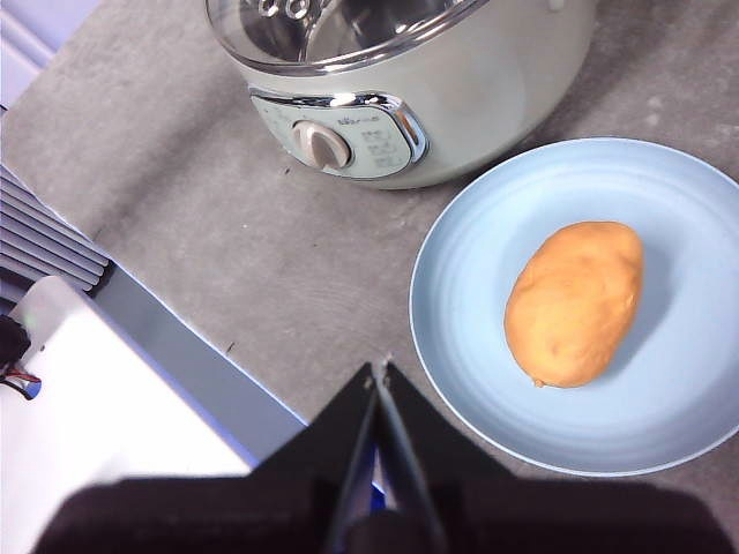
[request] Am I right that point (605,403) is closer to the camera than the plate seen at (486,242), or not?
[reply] Yes
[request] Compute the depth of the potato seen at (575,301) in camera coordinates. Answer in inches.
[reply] 10.1 inches
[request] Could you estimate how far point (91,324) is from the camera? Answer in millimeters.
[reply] 474 millimeters
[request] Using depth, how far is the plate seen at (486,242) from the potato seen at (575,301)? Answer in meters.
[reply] 0.101 meters
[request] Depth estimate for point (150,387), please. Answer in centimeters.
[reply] 42.2 centimeters
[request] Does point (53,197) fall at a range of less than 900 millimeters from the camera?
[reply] Yes
